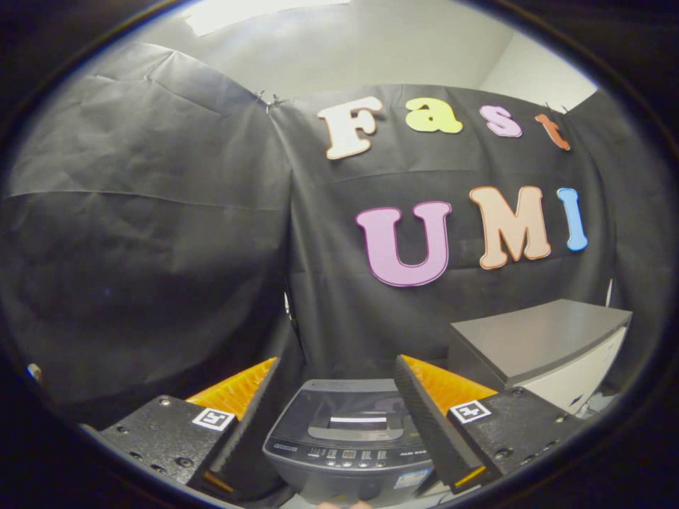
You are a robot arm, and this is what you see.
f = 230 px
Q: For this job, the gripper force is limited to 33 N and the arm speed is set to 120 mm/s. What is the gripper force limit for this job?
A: 33 N
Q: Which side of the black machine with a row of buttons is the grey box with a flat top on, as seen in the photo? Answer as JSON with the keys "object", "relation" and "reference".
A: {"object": "grey box", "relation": "to the right of", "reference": "black machine"}
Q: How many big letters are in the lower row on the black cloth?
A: Three
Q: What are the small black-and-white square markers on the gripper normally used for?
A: Visual position tracking by a camera
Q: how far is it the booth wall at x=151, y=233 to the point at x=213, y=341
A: ~25.1 cm
